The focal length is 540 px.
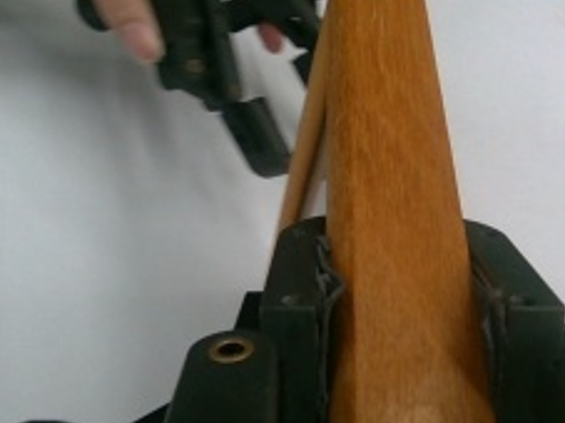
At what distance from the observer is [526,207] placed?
33.1cm

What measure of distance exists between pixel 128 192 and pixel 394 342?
0.230 metres

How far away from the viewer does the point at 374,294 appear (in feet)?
0.273

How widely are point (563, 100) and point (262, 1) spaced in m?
0.264

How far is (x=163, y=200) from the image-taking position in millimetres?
288

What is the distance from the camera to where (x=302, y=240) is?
0.103 meters

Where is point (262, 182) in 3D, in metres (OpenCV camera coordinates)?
(-0.010, -0.016, 0.305)

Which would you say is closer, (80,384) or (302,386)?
(302,386)

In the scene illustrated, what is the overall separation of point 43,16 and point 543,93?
13.79 inches

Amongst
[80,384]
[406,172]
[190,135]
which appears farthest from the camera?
[190,135]

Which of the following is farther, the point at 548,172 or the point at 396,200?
the point at 548,172

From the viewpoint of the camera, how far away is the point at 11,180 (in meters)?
0.279

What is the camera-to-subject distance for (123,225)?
27.6 cm

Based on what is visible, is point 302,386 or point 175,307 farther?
point 175,307

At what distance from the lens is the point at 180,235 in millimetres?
278

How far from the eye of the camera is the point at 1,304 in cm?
24.3

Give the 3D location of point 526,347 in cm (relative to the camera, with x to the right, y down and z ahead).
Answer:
(3.5, 2.0, 7.4)

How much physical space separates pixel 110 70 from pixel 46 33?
0.147 feet

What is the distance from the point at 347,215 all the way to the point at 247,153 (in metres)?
0.168

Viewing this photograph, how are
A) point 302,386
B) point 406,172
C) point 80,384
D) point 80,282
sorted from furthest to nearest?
point 80,282 > point 80,384 > point 406,172 > point 302,386

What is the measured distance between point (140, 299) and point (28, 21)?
193 mm

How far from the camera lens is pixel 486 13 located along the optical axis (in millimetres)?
450

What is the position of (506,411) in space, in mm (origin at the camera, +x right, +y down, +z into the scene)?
(33, 30, 76)
